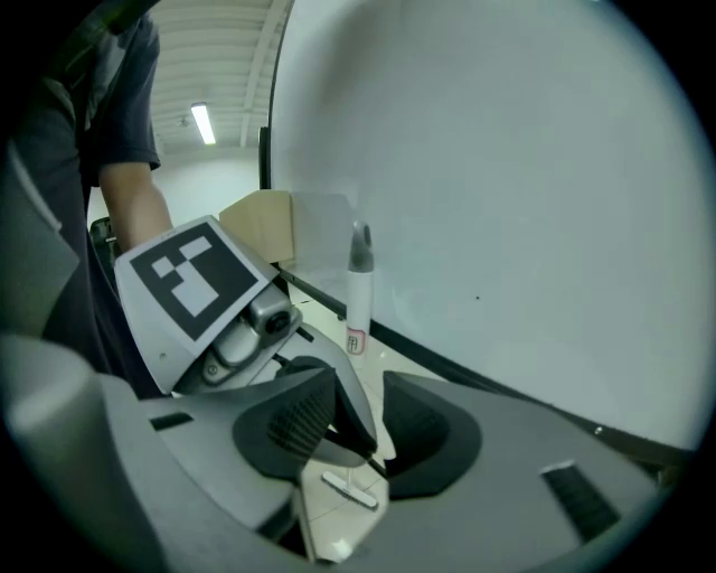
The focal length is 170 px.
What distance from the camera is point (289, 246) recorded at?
0.25 meters

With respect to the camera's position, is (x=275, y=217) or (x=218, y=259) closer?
(x=218, y=259)

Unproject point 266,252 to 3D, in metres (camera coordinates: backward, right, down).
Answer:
(-0.228, -0.131, -0.046)

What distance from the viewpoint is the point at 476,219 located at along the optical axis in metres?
0.07

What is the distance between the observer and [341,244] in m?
0.16

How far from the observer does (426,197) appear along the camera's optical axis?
0.09 m

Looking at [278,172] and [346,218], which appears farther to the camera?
[278,172]

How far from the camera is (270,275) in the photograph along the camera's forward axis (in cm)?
9.7

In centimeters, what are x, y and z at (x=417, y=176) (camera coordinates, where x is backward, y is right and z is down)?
(-8.5, 3.6, -6.3)

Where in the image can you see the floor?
[319,527]

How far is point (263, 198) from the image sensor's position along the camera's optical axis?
0.651 ft

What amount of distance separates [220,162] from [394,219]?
4.54 m

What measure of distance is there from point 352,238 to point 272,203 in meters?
0.15

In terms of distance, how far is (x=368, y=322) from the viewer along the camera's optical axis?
14.3 centimetres

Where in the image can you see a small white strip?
(348, 487)

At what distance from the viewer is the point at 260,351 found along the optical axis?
8.8 centimetres

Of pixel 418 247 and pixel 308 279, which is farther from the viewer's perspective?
pixel 308 279

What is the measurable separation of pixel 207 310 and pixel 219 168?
449.3 centimetres

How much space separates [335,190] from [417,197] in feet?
0.28
